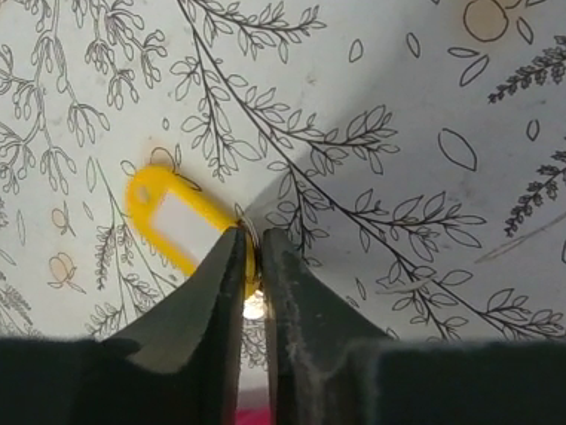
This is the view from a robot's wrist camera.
<question>Seen from the camera, which is farther off, the surface at <61, 254> or the surface at <193, 61>?</question>
<answer>I think the surface at <61, 254>.</answer>
<question>Compare the depth of the surface at <522, 45> and the surface at <274, 23>; which is closer to the camera?</question>
<answer>It's the surface at <522, 45>.</answer>
<question>distance camera the surface at <37, 219></question>
<answer>It's roughly 20.1 centimeters from the lens.</answer>
<question>What's the as-the-crow-flies distance from the surface at <522, 45> to the surface at <37, 219>?</question>
<answer>They're about 16.3 centimeters apart.</answer>
<question>Taking 7 centimeters as the threshold, is the surface at <407, 237> beyond it from the camera?</question>
<answer>yes</answer>
<question>What's the range from the camera to the surface at <24, 141>?</question>
<answer>19.1 centimeters.</answer>
